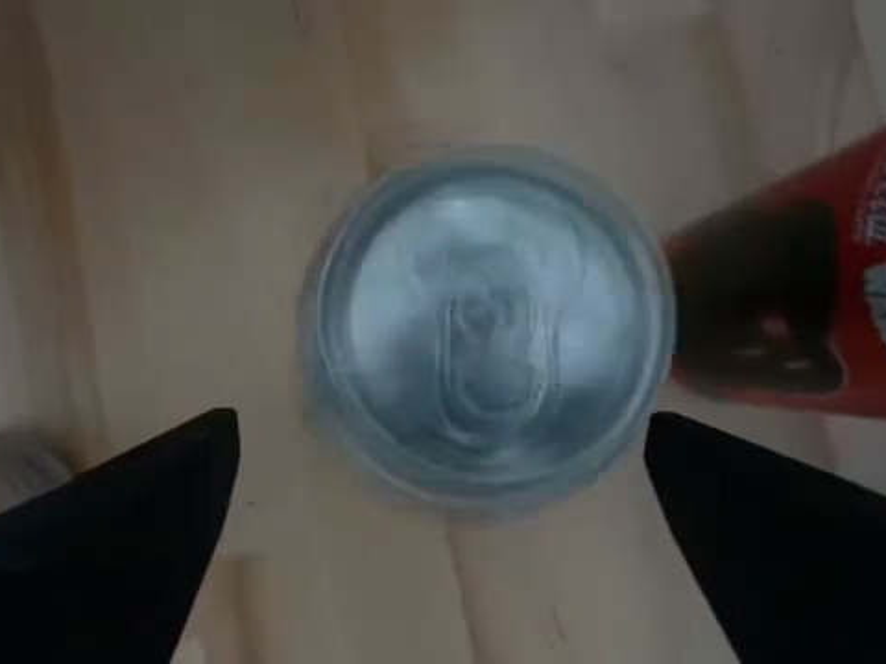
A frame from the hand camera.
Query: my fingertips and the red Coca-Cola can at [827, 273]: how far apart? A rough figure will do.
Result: 3 inches
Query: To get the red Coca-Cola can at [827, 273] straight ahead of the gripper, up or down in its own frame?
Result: up
